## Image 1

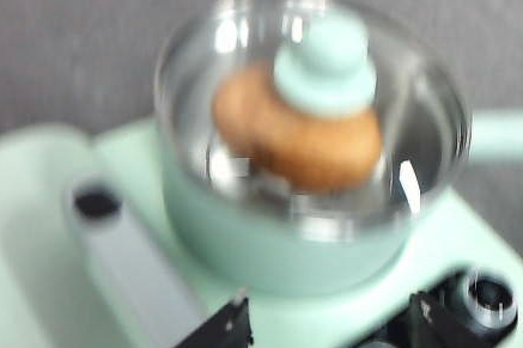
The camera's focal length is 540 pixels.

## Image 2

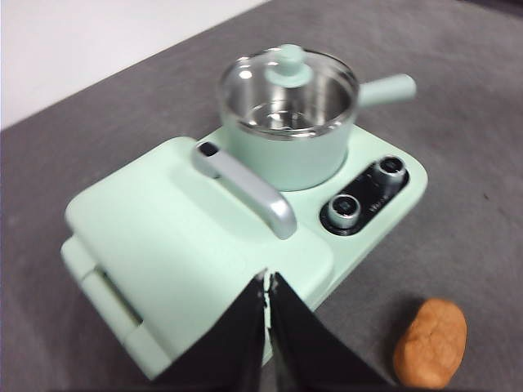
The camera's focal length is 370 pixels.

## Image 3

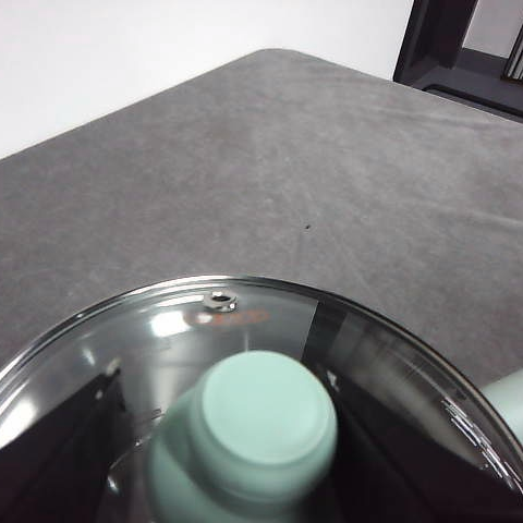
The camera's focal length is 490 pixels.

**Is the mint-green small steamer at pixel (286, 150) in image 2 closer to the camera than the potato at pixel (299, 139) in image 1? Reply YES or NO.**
NO

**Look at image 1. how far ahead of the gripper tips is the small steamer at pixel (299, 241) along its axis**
about 0.098 m

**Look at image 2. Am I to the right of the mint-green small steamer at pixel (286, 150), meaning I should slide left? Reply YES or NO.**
NO

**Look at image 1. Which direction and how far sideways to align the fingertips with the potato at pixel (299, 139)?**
left: 0.016 m

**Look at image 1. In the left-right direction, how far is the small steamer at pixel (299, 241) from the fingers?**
left: 0.014 m

